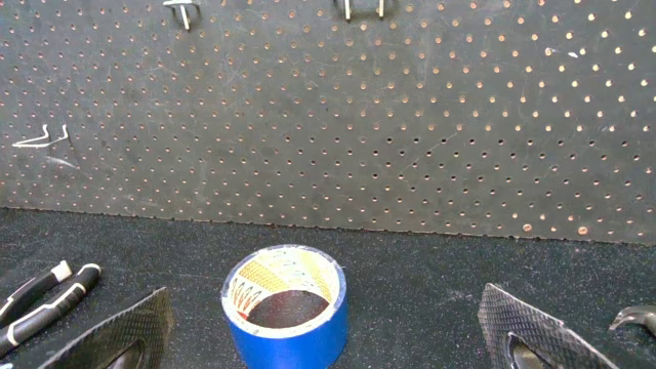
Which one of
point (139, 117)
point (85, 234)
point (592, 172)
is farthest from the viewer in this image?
point (85, 234)

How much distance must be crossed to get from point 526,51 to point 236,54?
25.8cm

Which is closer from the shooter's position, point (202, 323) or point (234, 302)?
point (234, 302)

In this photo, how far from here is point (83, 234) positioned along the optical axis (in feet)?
1.309

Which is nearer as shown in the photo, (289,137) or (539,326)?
(539,326)

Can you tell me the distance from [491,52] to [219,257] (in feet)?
1.051

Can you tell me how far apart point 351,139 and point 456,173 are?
109 mm

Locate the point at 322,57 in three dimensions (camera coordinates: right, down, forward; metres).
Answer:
(-0.003, -0.119, 0.308)

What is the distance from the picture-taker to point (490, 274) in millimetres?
309

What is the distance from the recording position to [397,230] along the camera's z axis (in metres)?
0.367

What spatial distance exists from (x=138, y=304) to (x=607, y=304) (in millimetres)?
343

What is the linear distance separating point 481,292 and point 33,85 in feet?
1.692

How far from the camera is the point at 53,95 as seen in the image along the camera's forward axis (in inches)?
14.81

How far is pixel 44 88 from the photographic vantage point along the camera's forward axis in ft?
1.229

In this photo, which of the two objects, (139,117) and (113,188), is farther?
(113,188)

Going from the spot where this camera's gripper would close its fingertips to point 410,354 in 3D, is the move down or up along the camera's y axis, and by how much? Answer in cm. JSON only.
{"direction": "down", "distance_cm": 9.2}

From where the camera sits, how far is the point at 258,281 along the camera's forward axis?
0.917 ft

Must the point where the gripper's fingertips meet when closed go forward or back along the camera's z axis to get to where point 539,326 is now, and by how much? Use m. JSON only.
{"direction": "back", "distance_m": 0.026}

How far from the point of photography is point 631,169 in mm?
300

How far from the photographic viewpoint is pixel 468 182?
0.331 meters

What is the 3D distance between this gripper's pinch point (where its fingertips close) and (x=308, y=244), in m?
0.265

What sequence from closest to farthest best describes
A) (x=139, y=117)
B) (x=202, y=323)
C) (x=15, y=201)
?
(x=202, y=323) < (x=139, y=117) < (x=15, y=201)

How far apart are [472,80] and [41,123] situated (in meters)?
0.476

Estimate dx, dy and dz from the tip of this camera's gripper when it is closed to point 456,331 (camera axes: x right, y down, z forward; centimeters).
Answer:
(10.1, 8.1, 16.1)

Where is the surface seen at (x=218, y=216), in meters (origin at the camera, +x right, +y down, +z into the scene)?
(-0.128, 0.035, 0.401)

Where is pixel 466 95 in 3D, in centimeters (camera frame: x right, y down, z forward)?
(12.6, -8.2, 29.9)

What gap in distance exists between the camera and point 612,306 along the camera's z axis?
0.889ft
